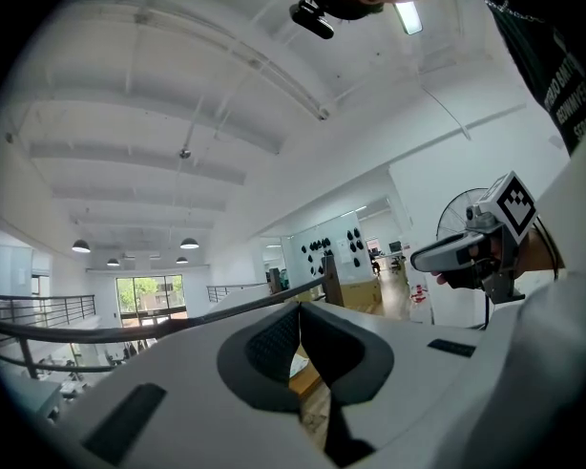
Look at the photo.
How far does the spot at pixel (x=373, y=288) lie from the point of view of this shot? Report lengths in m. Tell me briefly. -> Looks like 2.81 m.
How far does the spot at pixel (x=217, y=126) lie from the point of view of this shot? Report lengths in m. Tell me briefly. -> Looks like 1.82 m.
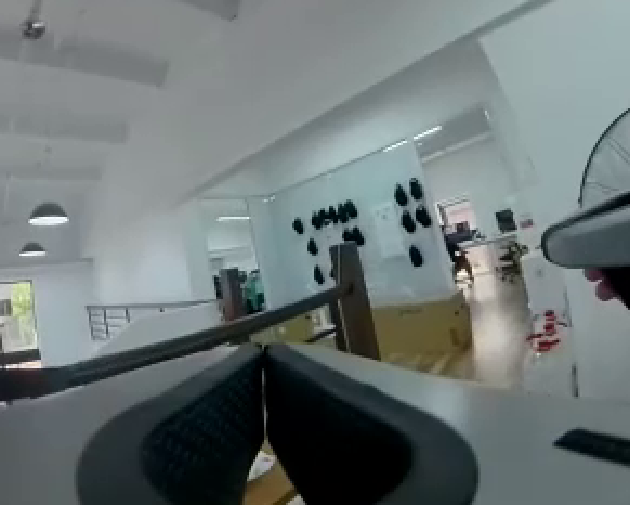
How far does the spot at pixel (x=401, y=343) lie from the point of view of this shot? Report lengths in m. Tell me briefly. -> Looks like 3.59 m.
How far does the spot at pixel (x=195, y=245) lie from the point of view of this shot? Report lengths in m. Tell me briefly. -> Looks like 3.98 m.
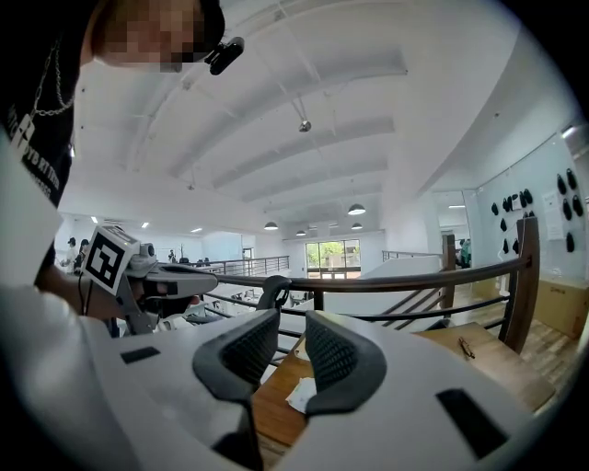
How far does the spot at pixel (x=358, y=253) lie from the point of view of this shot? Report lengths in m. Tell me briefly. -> Looks like 5.66 m.
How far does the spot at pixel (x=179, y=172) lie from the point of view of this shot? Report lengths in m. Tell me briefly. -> Looks like 2.93 m.
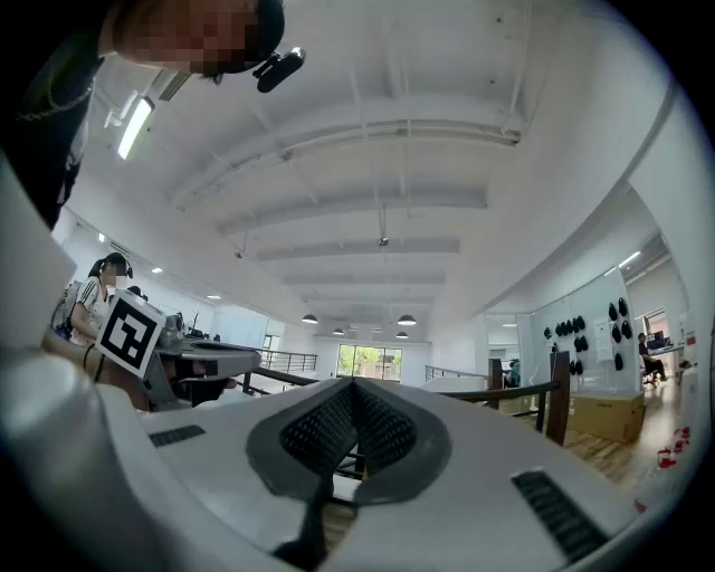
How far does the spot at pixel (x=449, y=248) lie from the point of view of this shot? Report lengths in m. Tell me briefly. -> Looks like 3.53 m.
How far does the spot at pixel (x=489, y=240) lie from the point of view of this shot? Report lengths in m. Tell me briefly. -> Looks like 2.18 m.
